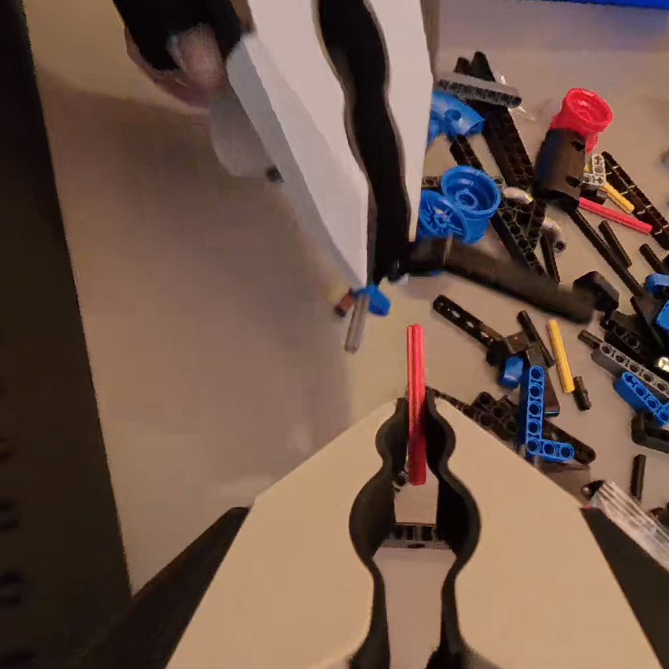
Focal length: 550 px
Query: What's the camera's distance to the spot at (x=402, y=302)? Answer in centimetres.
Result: 25.7
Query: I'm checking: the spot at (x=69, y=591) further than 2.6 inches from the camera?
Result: yes
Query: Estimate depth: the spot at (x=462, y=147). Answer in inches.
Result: 11.8
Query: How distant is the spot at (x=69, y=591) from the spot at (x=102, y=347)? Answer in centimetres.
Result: 9.4
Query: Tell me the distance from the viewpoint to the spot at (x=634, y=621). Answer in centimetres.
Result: 6.2
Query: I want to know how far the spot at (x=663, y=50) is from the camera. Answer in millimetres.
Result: 438
